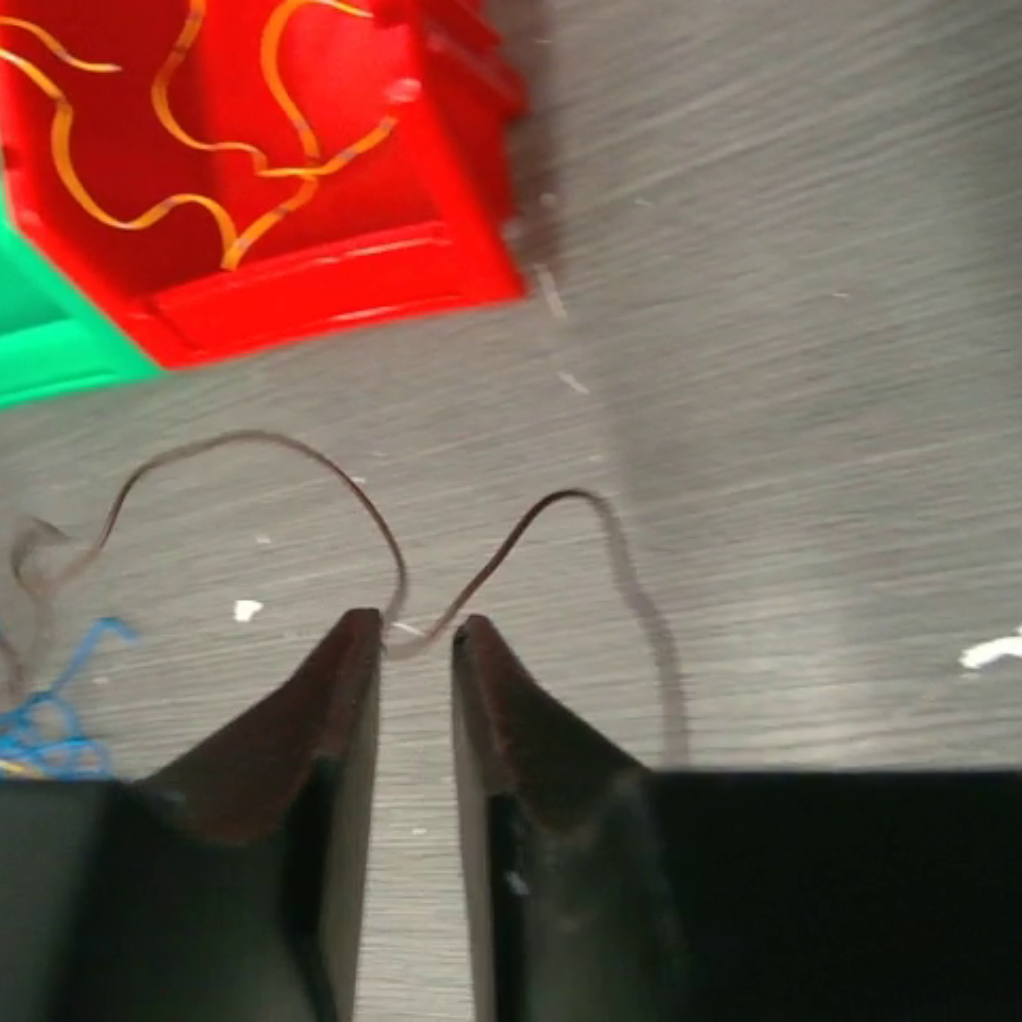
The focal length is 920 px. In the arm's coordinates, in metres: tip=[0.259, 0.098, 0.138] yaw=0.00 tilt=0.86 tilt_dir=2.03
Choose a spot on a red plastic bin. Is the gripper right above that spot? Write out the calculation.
Red plastic bin: pixel (386, 254)
Spot straight below the gripper: (625, 532)
Offset right in the picture ~ -0.050 m
Offset up in the picture ~ 0.074 m
Picture right, in the arm's axes = (cos(yaw), sin(yaw)) = (cos(0.00), sin(0.00)) = (1.000, 0.000)
Picture up, in the arm's axes = (-sin(yaw), cos(yaw)) = (0.000, 1.000)
Move = offset right * picture right + offset up * picture up = -0.050 * (1.000, 0.000) + 0.074 * (0.000, 1.000) = (-0.050, 0.074) m
Target = tip + move = (0.259, 0.098) + (-0.050, 0.074) = (0.209, 0.172) m
Length of the move = sqrt((-0.050)**2 + 0.074**2) = 0.089 m
Lined up (within 0.02 m)? 0.089 >= 0.02, so no
